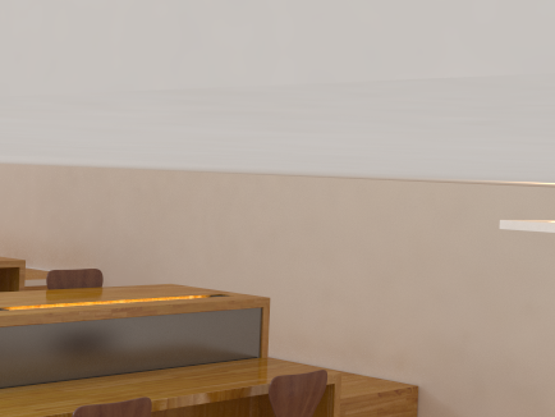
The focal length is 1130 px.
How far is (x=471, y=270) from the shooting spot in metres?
6.86

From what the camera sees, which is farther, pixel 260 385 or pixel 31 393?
pixel 260 385

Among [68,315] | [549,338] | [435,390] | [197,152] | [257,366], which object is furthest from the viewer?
[435,390]

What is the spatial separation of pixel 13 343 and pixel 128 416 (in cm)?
82

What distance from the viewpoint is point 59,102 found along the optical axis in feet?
0.67

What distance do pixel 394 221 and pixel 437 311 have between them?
62 cm

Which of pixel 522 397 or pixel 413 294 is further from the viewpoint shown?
pixel 413 294

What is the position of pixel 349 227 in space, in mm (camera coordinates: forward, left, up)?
(7446, -462, -120)

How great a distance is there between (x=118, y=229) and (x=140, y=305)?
3641 millimetres

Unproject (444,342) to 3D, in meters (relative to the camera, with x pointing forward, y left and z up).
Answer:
(6.97, -0.99, -0.80)

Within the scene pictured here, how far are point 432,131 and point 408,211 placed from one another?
22.7ft

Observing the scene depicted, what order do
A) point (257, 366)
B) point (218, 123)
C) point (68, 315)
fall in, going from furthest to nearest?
point (257, 366)
point (68, 315)
point (218, 123)

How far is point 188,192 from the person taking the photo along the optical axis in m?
8.42

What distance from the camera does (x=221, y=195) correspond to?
8.19 metres

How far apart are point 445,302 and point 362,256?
2.18 ft

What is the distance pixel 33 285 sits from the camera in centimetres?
869

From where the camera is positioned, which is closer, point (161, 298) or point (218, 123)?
point (218, 123)

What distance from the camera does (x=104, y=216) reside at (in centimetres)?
905

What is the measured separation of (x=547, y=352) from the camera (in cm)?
654

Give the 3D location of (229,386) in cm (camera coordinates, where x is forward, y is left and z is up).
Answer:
(508, 22, -80)

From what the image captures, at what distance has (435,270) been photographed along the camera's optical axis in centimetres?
702

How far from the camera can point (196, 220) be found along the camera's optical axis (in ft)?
27.4

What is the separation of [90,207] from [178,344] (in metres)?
3.85
